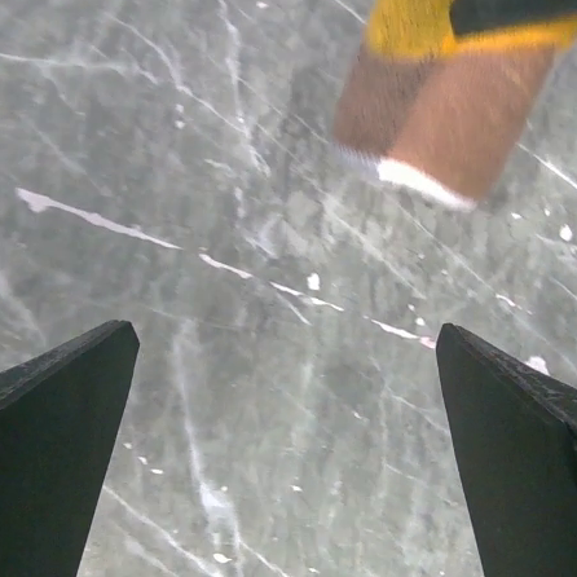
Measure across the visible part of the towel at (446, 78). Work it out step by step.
Real size ≈ 7.4 cm
Endpoints: (365, 33), (524, 122)
Size in pixels = √((524 − 365)² + (122 − 33)²) = 182 px
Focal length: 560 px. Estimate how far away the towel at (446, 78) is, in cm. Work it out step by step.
Distance = focal length × real size / size in pixels = 560 × 7.4 / 182 = 22.8 cm
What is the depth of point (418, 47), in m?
0.214
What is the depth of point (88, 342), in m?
0.125
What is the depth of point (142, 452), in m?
0.282
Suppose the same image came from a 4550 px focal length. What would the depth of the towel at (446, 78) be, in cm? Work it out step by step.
Distance = focal length × real size / size in pixels = 4550 × 7.4 / 182 = 185.0 cm
